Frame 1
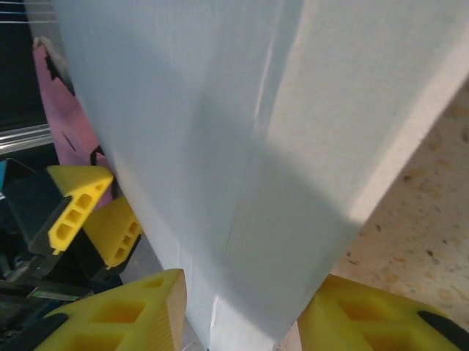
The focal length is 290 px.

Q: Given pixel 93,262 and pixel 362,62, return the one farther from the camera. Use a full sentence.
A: Out of pixel 93,262 and pixel 362,62, the one further from the camera is pixel 93,262.
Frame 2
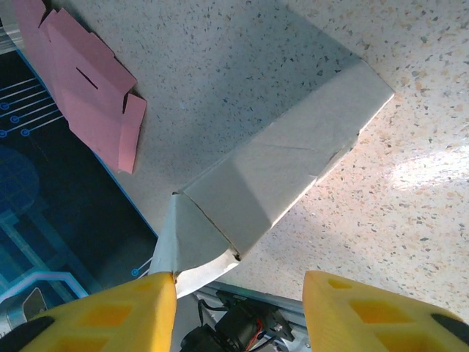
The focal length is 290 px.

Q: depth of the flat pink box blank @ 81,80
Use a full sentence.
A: The camera depth at the flat pink box blank @ 81,80 is 38.4 centimetres.
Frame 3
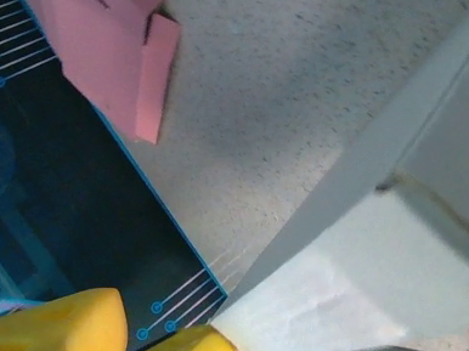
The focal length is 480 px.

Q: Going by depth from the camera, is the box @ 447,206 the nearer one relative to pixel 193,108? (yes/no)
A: yes
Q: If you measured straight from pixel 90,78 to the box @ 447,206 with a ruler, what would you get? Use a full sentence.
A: A straight line from pixel 90,78 to the box @ 447,206 would be 53.9 centimetres long.
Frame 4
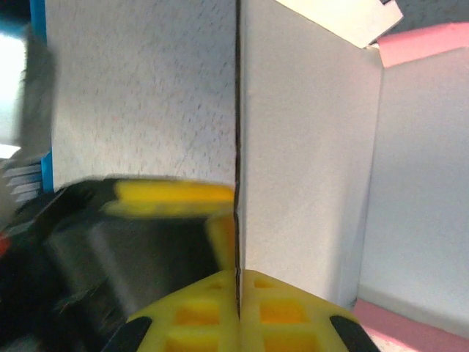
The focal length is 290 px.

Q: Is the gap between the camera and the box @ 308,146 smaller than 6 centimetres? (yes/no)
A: no
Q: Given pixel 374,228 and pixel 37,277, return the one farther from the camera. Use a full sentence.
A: Ranking pixel 374,228 and pixel 37,277 by depth, the farther comes out as pixel 374,228.
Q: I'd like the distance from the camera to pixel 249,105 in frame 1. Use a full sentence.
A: The camera is separated from pixel 249,105 in frame 1 by 7.0 centimetres.
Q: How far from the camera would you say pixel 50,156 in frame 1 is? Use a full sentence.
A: Pixel 50,156 in frame 1 lies at roughly 76.4 centimetres from the camera.
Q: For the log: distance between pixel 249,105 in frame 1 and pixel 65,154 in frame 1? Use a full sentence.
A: The vector from pixel 249,105 in frame 1 to pixel 65,154 in frame 1 has a length of 41.1 centimetres.
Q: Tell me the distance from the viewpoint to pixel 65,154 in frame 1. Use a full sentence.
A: The distance from the camera to pixel 65,154 in frame 1 is 40.1 centimetres.
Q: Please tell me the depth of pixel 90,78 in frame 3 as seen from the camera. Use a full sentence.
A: Pixel 90,78 in frame 3 is at a depth of 55.7 centimetres.
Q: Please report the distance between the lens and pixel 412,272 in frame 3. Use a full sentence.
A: Judging by eye, pixel 412,272 in frame 3 is 7.8 centimetres from the camera.
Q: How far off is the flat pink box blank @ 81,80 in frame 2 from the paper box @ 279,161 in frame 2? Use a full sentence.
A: The direct distance between the paper box @ 279,161 in frame 2 and the flat pink box blank @ 81,80 in frame 2 works out to 37.3 centimetres.
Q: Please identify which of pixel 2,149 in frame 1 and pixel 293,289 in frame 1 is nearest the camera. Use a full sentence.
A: Measured from the camera, the closer of pixel 2,149 in frame 1 and pixel 293,289 in frame 1 is pixel 293,289 in frame 1.
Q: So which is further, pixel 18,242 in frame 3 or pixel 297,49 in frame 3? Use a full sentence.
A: Looking at pixel 18,242 in frame 3 and pixel 297,49 in frame 3, the one further back is pixel 18,242 in frame 3.
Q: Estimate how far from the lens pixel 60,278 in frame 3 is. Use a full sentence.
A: Pixel 60,278 in frame 3 sits 74.9 centimetres from the camera.
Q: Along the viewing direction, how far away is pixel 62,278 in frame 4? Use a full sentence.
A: The depth of pixel 62,278 in frame 4 is 8.7 centimetres.
